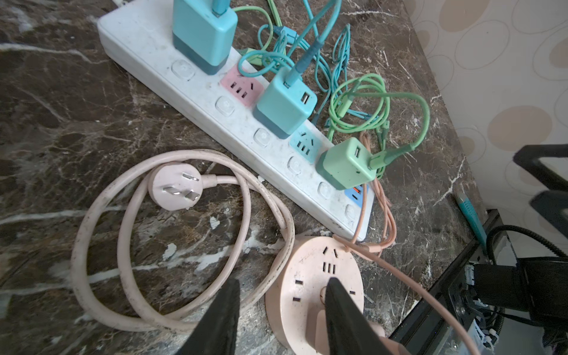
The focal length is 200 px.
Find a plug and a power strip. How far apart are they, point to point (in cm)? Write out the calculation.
Plug: at (204, 27), depth ≈ 14.2 cm
Power strip: at (135, 30), depth ≈ 15.4 cm
Offset in the image plane ≈ 5.9 cm
Depth offset = 15.4 − 14.2 = 1.2 cm
Total distance = √(offset in the image plane² + depth offset²) = √(5.9² + 1.2²) = 6.0 cm
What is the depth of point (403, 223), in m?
0.32
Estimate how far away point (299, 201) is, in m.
0.21
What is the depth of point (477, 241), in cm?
43.4
